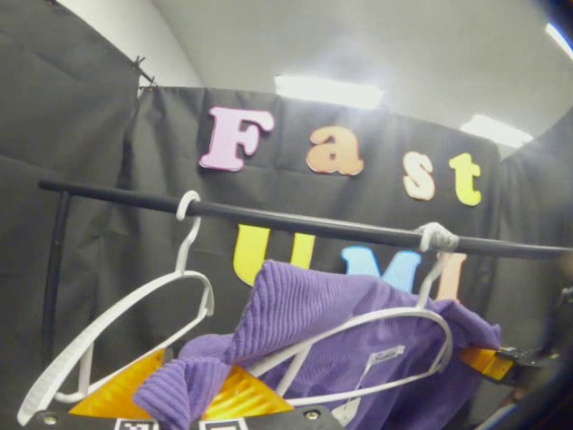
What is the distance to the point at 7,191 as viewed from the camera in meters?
0.505

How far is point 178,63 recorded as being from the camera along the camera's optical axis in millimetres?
2110

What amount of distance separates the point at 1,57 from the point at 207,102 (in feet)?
3.017

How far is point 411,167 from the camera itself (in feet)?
4.123

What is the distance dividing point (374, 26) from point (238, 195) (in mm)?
2253

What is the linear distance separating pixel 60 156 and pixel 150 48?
4.832ft

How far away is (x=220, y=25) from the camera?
2.098 metres

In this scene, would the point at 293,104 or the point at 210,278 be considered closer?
the point at 210,278

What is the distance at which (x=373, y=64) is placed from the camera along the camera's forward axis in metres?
2.587

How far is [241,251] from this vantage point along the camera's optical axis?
1050 mm

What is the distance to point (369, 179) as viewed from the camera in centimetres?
121.4

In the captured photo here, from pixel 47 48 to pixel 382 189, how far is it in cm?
143.7

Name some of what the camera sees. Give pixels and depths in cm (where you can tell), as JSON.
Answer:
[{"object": "empty white hanger", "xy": [127, 322]}, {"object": "black rail", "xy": [281, 218], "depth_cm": 32.2}, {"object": "purple ribbed garment", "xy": [317, 322]}]

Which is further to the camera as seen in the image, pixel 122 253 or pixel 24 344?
pixel 122 253

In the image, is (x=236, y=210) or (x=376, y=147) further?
(x=376, y=147)

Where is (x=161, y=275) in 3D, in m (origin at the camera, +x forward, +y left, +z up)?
(0.927, 0.422, -0.248)

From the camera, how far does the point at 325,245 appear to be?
1.106m

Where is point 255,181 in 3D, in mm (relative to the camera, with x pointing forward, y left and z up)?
(1142, 122, 148)
